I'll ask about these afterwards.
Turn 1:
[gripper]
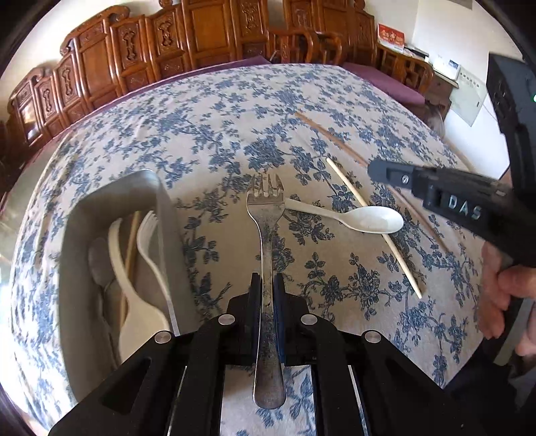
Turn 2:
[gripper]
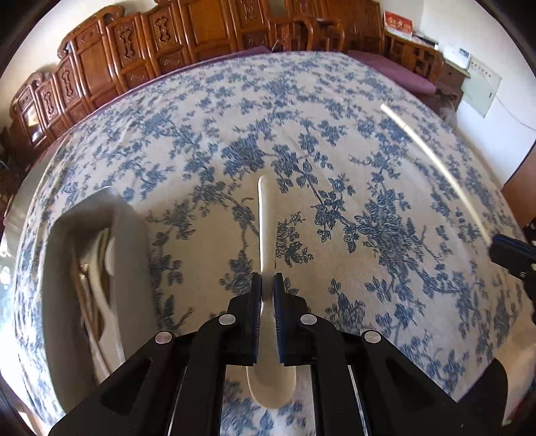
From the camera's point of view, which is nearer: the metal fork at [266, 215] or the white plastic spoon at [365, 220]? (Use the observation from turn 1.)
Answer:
the metal fork
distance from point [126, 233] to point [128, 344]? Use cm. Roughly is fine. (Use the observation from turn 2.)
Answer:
9 centimeters
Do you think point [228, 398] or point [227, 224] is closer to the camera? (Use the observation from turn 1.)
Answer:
point [228, 398]
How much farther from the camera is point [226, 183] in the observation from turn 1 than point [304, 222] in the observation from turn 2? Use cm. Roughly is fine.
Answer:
5 centimeters
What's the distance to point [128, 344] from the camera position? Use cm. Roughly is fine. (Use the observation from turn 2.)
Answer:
9 centimeters
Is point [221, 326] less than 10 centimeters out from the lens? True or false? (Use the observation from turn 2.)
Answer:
true
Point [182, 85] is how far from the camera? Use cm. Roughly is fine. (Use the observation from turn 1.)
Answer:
42 centimeters
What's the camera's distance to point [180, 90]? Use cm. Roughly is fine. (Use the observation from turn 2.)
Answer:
35 centimeters
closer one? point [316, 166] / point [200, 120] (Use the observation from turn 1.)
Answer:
point [316, 166]
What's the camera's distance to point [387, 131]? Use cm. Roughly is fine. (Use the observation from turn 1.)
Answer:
30 centimeters
